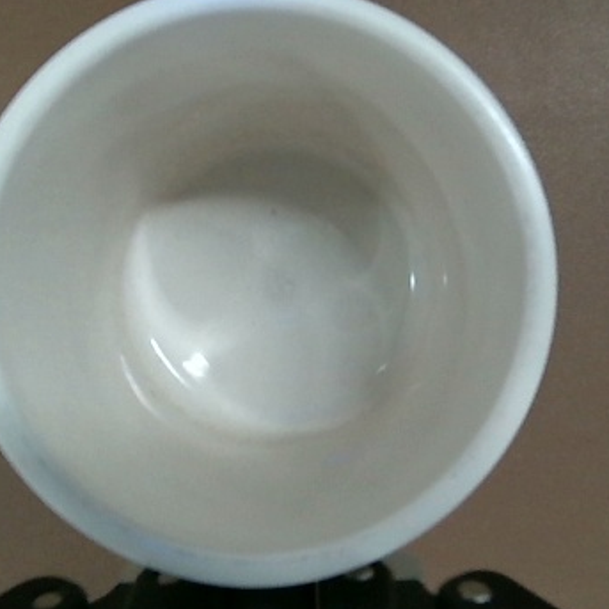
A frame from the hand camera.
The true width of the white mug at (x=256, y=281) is 9.7cm.
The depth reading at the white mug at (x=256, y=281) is 17.5cm.
